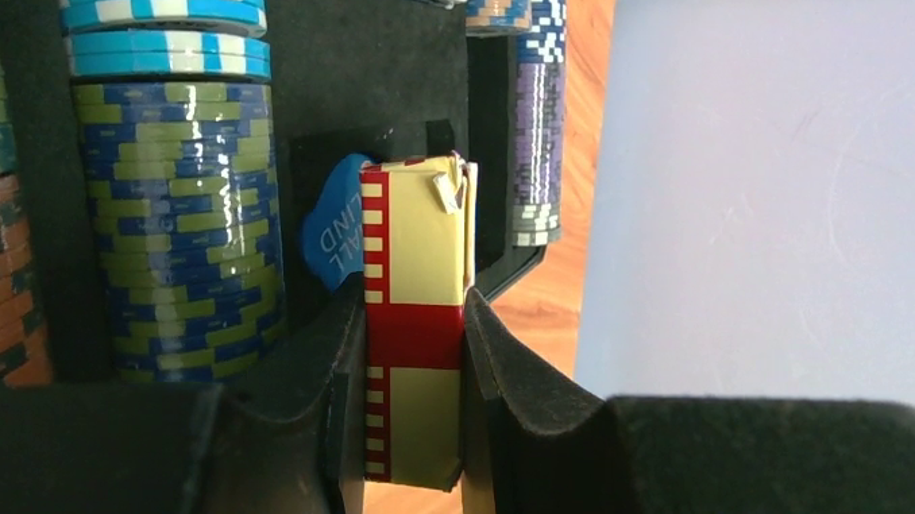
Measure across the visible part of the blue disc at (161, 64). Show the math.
Physical size ≈ 3.4 cm
Edge pixels: (72, 63), (269, 66)
Size in the image = √((269 − 72)² + (66 − 63)²) = 197 px
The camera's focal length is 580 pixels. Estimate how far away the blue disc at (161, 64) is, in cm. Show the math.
Distance from the camera = focal length × physical size ÷ size in the image = 580 × 3.4 ÷ 197 = 10.0 cm
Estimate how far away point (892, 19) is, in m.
0.608
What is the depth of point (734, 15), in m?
0.682
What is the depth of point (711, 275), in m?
0.654
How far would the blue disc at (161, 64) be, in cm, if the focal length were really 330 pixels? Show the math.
Distance from the camera = focal length × physical size ÷ size in the image = 330 × 3.4 ÷ 197 = 5.7 cm
